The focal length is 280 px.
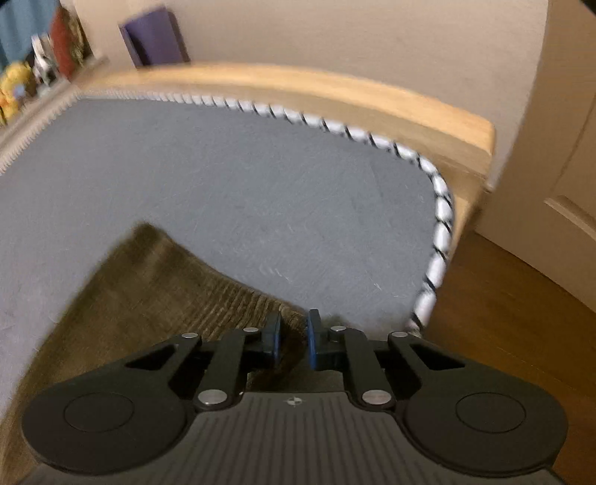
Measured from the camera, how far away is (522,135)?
47.7 centimetres

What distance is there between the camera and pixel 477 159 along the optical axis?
0.724 feet

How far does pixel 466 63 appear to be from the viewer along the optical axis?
448 mm

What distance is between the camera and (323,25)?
560 mm

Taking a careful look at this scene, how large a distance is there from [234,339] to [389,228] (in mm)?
169

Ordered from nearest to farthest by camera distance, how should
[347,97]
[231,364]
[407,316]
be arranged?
[231,364] → [407,316] → [347,97]

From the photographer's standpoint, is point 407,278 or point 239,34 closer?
point 407,278

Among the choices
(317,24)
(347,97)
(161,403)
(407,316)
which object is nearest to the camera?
(161,403)

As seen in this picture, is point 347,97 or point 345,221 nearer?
point 345,221

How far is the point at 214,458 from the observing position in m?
0.039

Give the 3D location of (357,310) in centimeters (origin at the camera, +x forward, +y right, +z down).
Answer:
(18.7, 4.0, 4.0)

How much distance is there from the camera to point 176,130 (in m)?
0.376

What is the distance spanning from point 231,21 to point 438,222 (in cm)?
92.0

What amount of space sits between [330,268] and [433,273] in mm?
78

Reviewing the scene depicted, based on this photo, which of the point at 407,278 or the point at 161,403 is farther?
the point at 407,278

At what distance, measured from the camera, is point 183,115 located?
40.3 centimetres

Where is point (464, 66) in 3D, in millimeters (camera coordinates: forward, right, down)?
(457, 384, -432)

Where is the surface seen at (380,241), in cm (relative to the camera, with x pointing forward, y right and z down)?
(21.5, 6.4, -0.9)

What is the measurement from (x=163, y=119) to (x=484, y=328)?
952 millimetres

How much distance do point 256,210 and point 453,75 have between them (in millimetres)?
610

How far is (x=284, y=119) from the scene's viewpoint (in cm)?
33.8

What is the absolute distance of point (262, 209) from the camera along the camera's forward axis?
0.828ft

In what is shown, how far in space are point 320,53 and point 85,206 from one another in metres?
0.696
